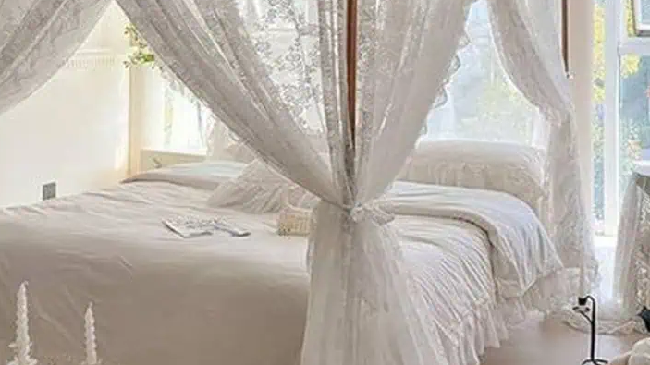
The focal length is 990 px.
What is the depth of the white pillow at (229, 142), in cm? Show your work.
Edges: (212, 124), (251, 162)
Physical size ≈ 24.8 cm
Size in pixels = sqrt((251 - 212)^2 + (162 - 124)^2) = 54 px
Distance from the camera = focal length * physical size / size in pixels = 990 * 24.8 / 54 = 454.7 cm
